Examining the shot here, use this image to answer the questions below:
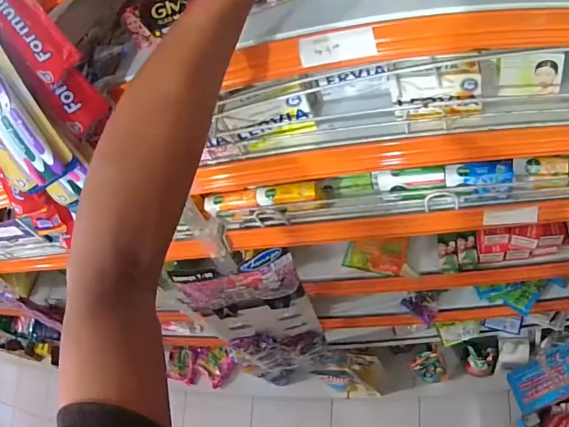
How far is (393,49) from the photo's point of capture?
1.141 ft

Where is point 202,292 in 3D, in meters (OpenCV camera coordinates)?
(-0.146, 0.137, 0.751)

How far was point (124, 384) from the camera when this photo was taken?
8.88 inches

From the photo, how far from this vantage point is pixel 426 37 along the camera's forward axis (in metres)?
0.33

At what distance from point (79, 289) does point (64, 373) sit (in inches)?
2.04

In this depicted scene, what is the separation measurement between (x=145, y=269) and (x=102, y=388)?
0.259 ft

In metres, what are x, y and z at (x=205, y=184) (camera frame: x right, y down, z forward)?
(-0.103, -0.038, 0.558)

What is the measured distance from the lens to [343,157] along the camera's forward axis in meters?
0.49

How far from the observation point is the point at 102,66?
706 millimetres

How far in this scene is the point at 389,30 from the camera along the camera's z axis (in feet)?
1.09

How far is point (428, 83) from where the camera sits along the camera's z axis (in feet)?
1.34

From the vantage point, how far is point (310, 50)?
36.4cm

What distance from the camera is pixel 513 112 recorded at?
15.44 inches

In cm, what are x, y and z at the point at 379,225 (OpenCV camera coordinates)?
(13.3, 1.7, 59.9)

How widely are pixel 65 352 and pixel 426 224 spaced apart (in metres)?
0.48

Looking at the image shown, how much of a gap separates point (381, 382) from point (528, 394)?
1.532 feet
